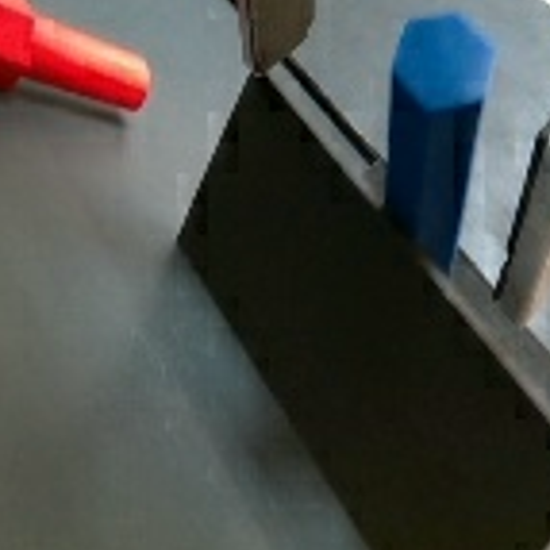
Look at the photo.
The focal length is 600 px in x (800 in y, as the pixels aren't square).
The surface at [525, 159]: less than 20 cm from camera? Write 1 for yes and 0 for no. 0
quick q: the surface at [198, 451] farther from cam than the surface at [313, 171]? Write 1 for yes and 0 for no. 0
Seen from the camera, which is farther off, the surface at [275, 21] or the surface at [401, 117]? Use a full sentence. Between the surface at [275, 21] and the surface at [401, 117], the more distant from the lens is the surface at [275, 21].
